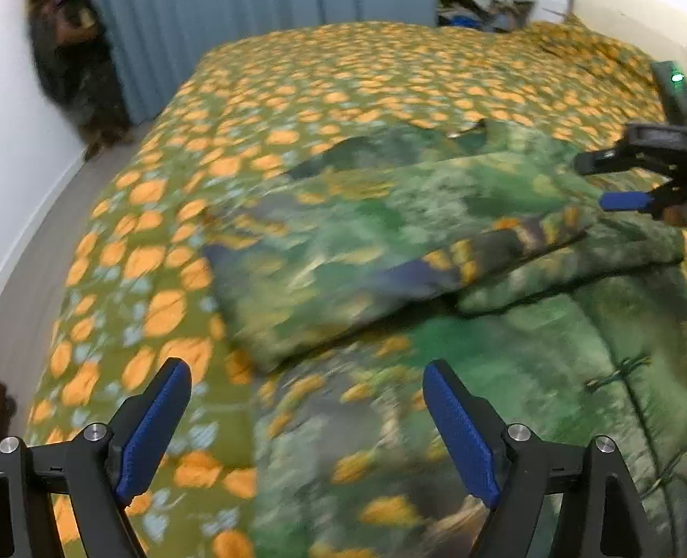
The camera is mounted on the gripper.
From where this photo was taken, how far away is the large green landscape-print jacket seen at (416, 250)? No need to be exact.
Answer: 9 inches
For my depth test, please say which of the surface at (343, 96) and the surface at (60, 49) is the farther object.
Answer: The surface at (60, 49)
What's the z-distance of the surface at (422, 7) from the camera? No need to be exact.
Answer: 61 inches
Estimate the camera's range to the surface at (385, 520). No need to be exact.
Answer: 5 inches
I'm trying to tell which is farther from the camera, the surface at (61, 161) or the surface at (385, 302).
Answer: The surface at (61, 161)
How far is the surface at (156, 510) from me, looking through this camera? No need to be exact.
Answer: 6 inches
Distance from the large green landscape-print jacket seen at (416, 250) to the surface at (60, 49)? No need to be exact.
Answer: 76 inches
